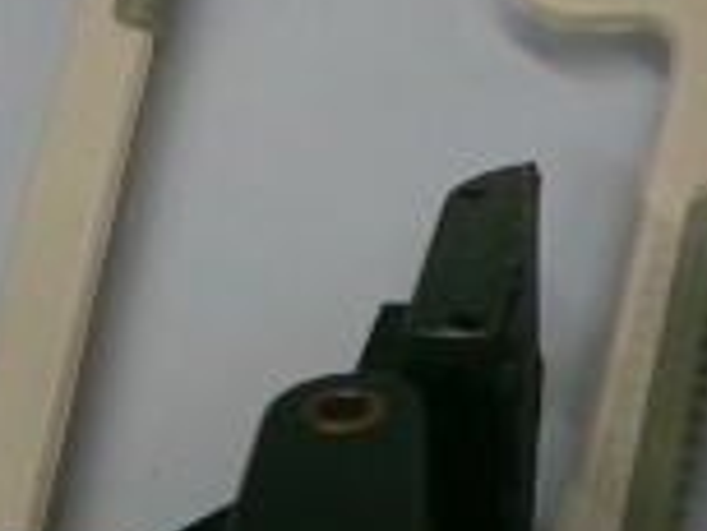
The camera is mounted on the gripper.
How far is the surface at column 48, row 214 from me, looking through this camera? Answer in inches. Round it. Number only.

5

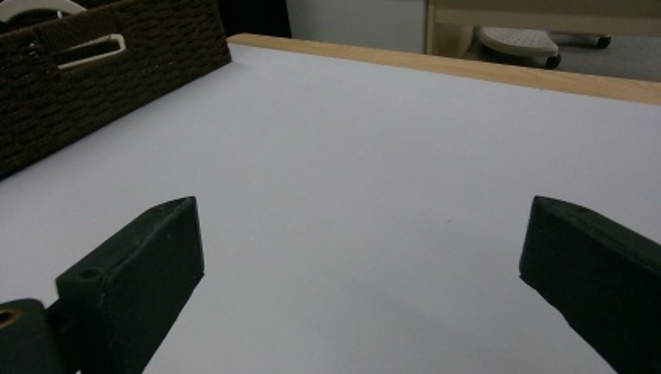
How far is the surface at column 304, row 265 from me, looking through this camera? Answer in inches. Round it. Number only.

9

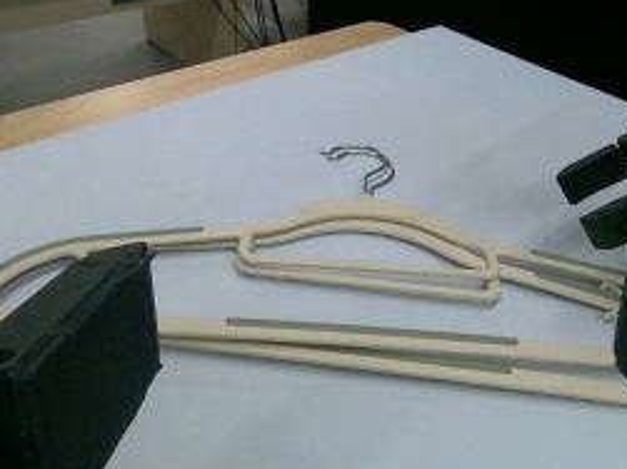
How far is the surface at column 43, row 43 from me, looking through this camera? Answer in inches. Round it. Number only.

79

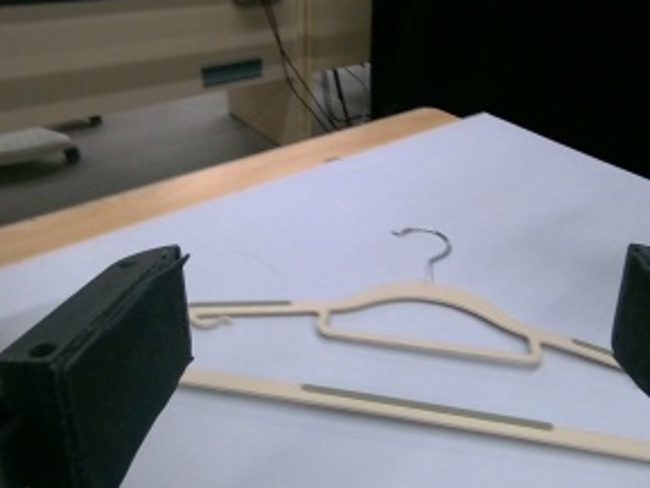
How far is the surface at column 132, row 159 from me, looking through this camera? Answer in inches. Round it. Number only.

72

